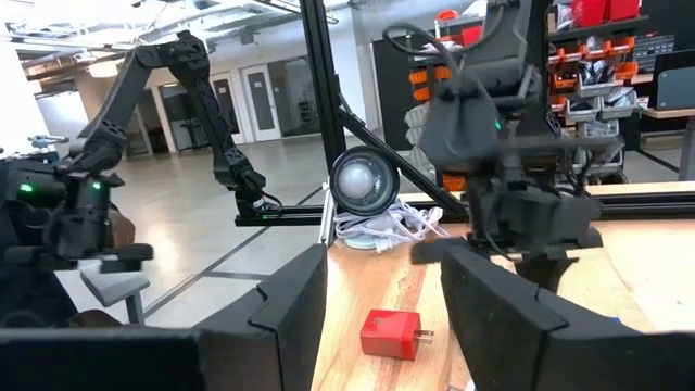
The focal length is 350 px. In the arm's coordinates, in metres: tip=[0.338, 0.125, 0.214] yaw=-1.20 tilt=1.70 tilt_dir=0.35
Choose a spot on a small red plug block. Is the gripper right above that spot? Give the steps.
Small red plug block: pixel (392, 335)
Where the gripper would land: below the image
Error right in the image ≈ 0.004 m
Error up in the image ≈ 0.212 m
Image right, in the arm's axes = (cos(yaw), sin(yaw)) = (cos(-1.20), sin(-1.20)) = (0.362, -0.932)
Image up, in the arm's axes = (-sin(yaw), cos(yaw)) = (0.932, 0.362)
Move = error right * image right + error up * image up = 0.004 * (0.362, -0.932) + 0.212 * (0.932, 0.362) = (0.199, 0.073) m
Goal = tip + move = (0.338, 0.125) + (0.199, 0.073) = (0.537, 0.198) m
Distance to move = sqrt(0.199^2 + 0.073^2) = 0.212 m
Lined up (within 0.02 m)? 0.212 >= 0.02, so no
